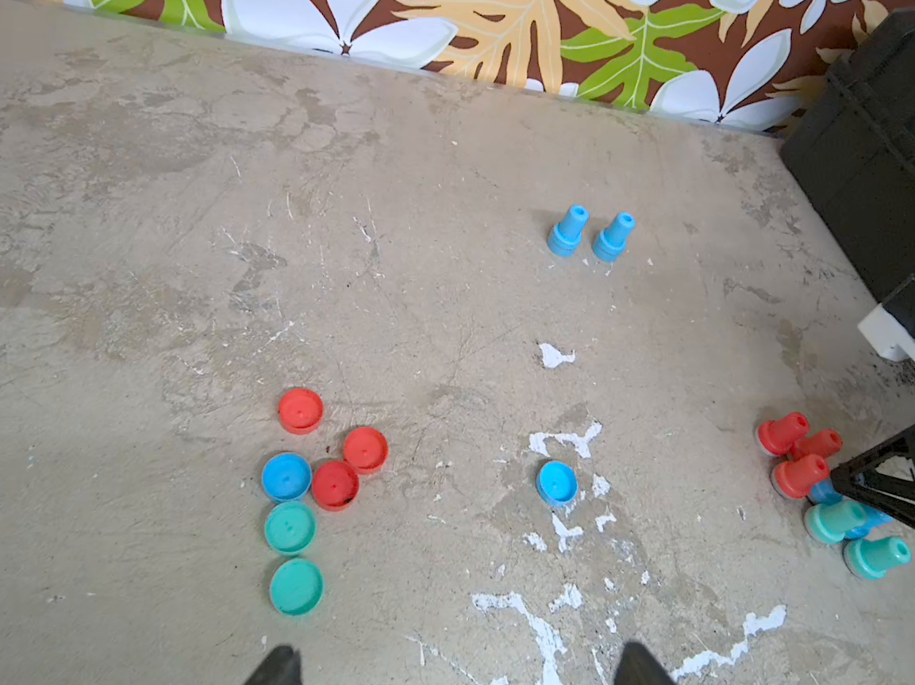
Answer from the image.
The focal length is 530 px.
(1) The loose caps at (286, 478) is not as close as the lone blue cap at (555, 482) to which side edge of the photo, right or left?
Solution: Right.
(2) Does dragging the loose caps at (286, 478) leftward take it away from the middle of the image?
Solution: Yes.
